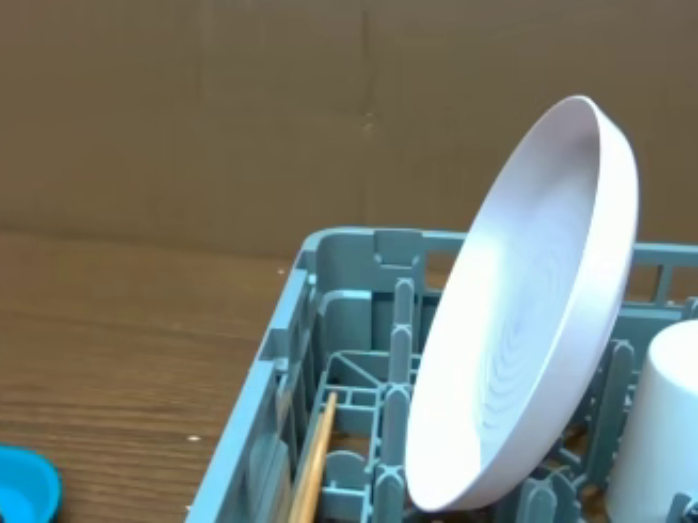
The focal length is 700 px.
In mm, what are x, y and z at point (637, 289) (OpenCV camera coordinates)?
(180, 18, 434)

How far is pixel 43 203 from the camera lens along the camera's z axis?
2.327 feet

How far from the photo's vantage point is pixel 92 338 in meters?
0.517

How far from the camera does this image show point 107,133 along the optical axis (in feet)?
2.163

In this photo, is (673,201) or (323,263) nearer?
(323,263)

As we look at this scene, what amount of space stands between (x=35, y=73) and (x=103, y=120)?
0.078 metres

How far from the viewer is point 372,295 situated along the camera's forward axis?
17.52 inches

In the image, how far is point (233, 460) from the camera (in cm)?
23.1

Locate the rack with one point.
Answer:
(299, 336)

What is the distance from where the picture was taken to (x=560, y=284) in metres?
0.284

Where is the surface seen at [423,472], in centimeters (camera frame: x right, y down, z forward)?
(3.2, 9.1, 29.4)

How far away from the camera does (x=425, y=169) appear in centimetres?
60.2

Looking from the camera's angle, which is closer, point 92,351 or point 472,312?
point 472,312

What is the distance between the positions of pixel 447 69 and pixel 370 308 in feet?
0.755

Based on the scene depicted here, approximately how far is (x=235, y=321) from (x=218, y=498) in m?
0.338

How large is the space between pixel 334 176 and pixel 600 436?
0.347 m

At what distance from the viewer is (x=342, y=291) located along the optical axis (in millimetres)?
443

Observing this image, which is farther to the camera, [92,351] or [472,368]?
[92,351]
